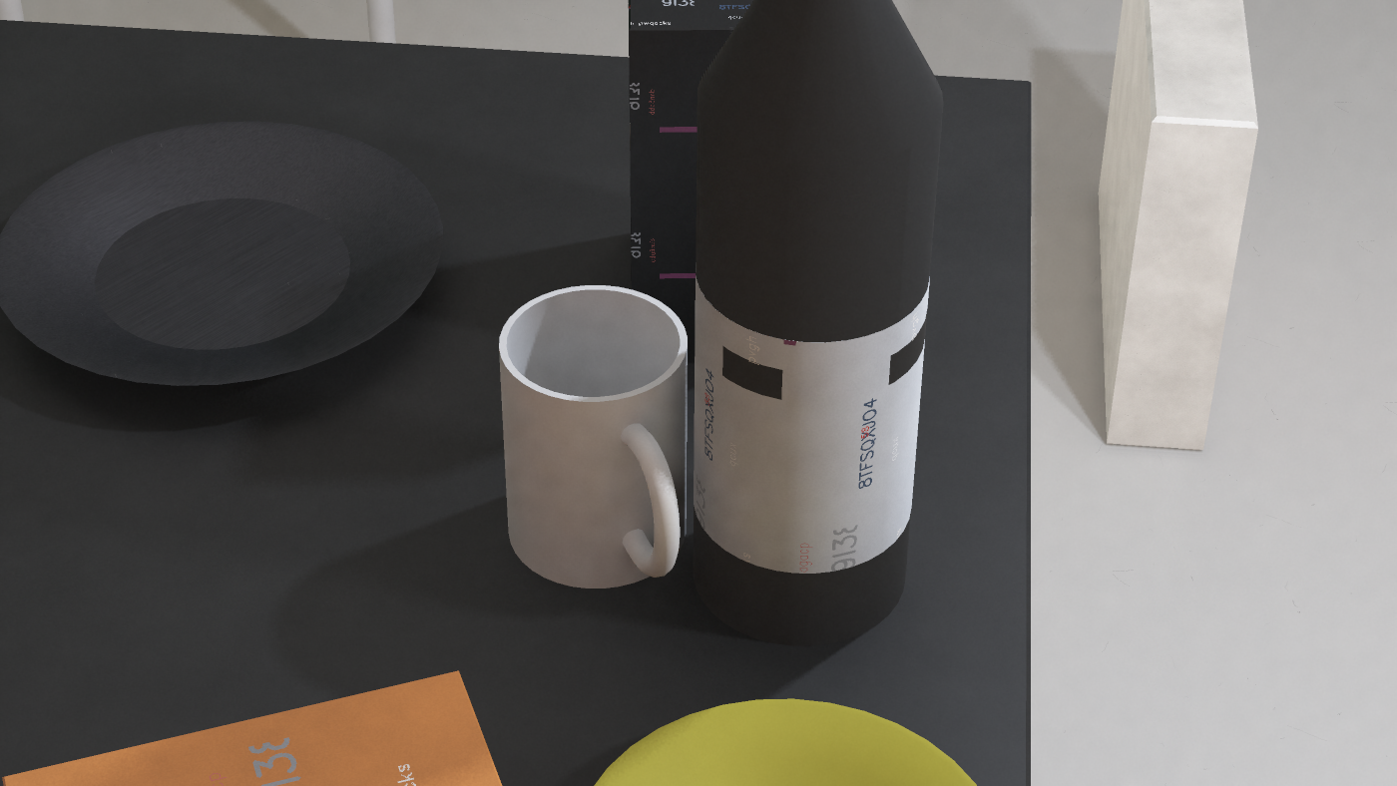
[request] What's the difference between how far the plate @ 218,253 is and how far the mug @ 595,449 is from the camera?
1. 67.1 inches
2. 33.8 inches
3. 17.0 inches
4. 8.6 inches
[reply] 4
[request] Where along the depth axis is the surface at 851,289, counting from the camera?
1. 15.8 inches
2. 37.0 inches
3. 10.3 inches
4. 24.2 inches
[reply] 2
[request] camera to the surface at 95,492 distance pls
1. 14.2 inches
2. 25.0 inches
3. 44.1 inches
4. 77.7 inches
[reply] 3
